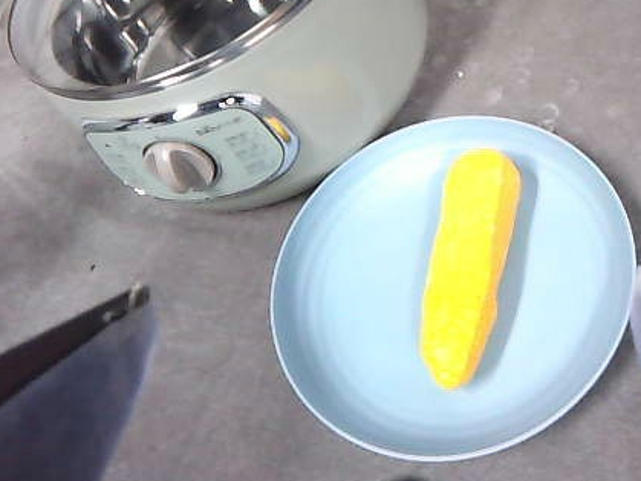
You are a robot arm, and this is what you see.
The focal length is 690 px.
The horizontal direction the corn must move in the image to reach the plate located at (343, 343) is left.
In this shot, the vertical image direction of the plate located at (343, 343) with respect to the corn is down.
